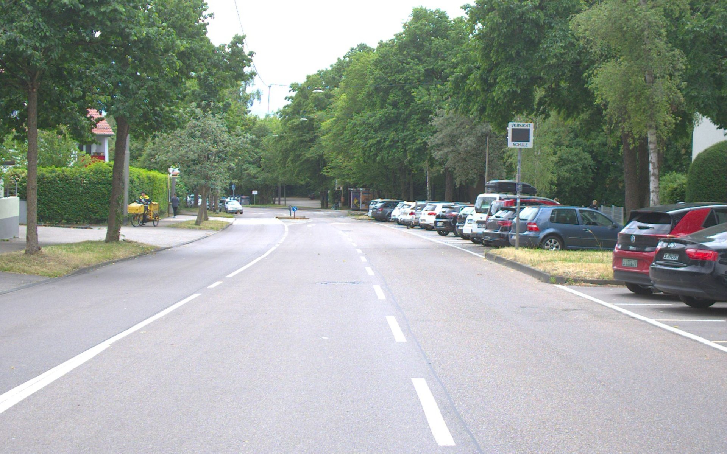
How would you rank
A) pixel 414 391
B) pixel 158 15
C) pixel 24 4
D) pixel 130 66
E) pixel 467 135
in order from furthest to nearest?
pixel 467 135
pixel 130 66
pixel 158 15
pixel 24 4
pixel 414 391

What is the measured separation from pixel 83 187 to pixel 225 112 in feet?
36.3

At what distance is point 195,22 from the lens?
1342 inches

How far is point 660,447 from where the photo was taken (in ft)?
26.6

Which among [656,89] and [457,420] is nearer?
[457,420]

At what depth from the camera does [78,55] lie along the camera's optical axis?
28.5 m

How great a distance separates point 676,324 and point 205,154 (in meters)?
49.0

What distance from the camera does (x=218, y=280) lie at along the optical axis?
24.6 meters

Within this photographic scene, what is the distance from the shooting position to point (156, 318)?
665 inches

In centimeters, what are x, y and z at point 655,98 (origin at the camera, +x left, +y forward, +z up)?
(-672, 2960, 282)

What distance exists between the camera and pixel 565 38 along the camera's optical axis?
37.2 meters

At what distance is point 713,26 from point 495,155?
4092cm

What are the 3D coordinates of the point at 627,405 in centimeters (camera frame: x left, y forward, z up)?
(-201, 978, -138)

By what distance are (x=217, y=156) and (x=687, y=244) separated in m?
50.3

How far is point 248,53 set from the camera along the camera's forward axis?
3606 centimetres

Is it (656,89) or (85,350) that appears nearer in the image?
(85,350)

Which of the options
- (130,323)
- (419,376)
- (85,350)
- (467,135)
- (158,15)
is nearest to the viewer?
(419,376)

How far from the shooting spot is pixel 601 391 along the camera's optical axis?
10.5 m

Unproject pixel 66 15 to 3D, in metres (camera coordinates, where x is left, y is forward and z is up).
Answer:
(5.97, 26.30, 4.17)

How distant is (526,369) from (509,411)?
2.29 meters

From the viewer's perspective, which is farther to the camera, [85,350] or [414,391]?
[85,350]

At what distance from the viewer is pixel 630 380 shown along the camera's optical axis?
11198 millimetres

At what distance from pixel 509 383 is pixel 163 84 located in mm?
24482
